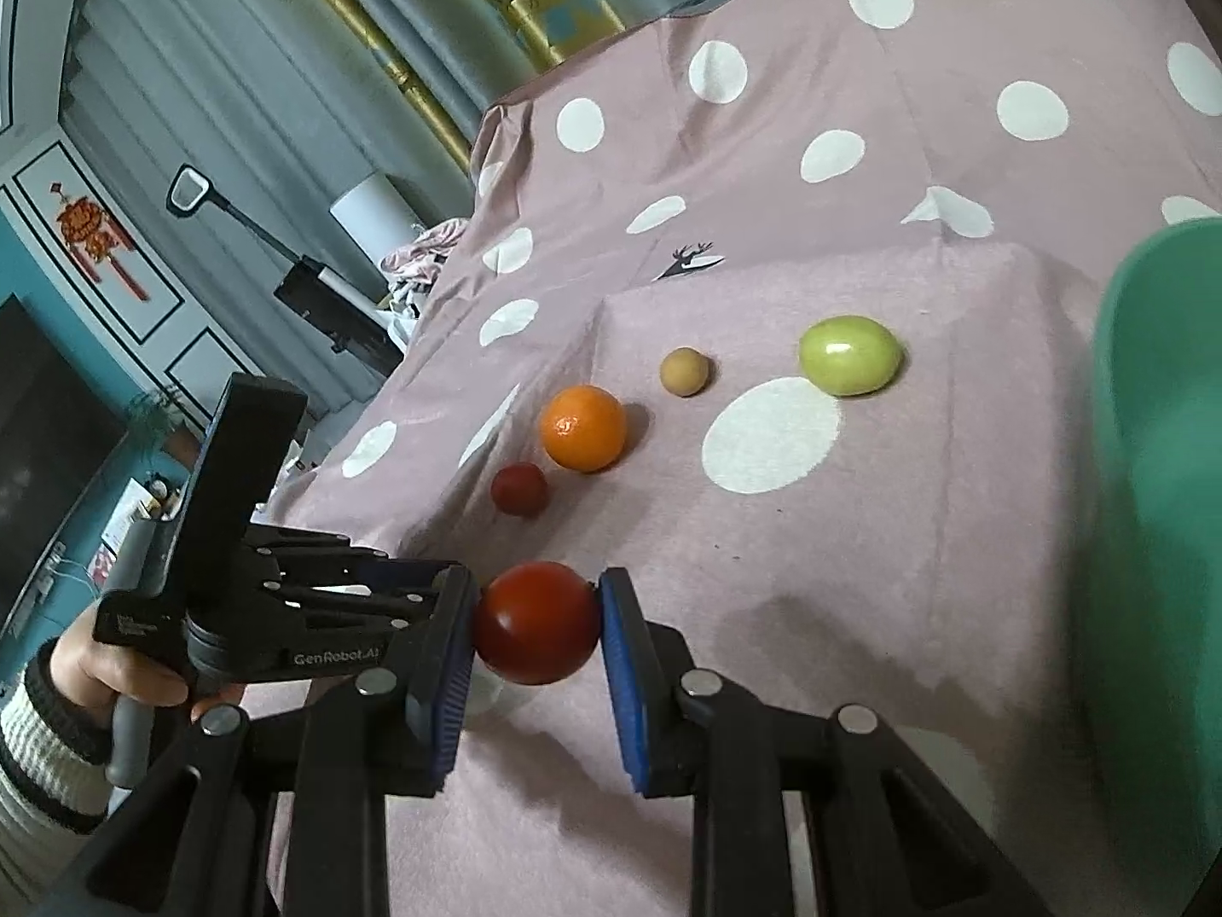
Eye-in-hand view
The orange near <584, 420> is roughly five centimetres across.
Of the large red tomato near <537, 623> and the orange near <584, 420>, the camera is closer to the large red tomato.
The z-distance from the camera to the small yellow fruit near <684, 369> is twenty-seven centimetres.
